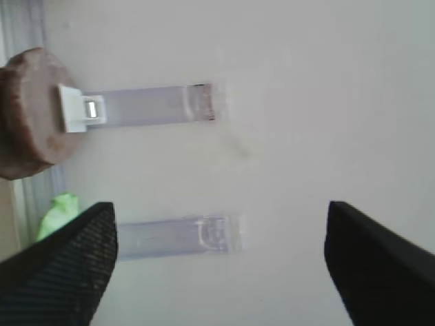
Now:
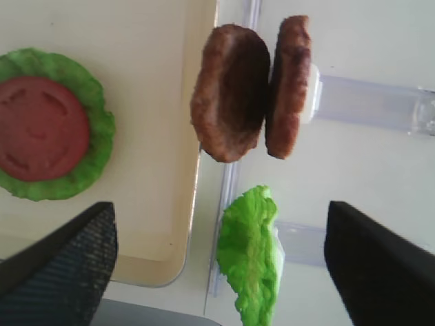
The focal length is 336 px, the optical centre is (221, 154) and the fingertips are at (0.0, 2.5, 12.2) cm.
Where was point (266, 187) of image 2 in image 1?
[74, 196]
